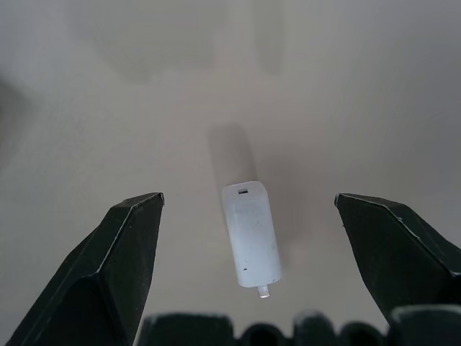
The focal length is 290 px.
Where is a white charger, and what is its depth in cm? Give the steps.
Position in the image: (245, 200)
Edge pixels: (231, 244), (274, 236)
Apparent size = √((274 − 231)² + (244 − 236)²) = 44 px
True size ≈ 2.3 cm
Depth = focal length × true size / apparent size = 290 × 2.3 / 44 = 15.2 cm
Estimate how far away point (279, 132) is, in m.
0.178
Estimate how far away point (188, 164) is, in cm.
17.7
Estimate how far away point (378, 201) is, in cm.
8.2
